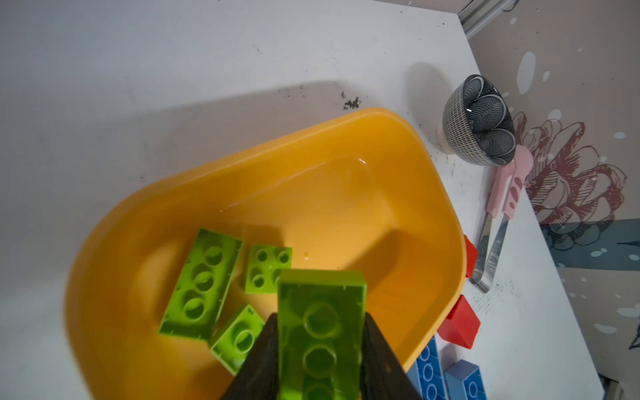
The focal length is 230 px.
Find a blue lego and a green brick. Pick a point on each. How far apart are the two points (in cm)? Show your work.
Blue lego: pixel (427, 363), depth ≈ 21.6 cm
Green brick: pixel (321, 297), depth ≈ 7.9 cm
Difference in the image plane ≈ 15.6 cm
Depth difference = 21.6 - 7.9 = 13.7 cm
Straight-line distance = √(difference in the image plane² + depth difference²) = √(15.6² + 13.7²) = 20.8 cm
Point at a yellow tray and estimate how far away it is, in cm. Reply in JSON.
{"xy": [336, 192], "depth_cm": 22.3}
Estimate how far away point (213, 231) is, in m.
0.157
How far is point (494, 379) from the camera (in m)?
0.280
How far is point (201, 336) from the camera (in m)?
0.142
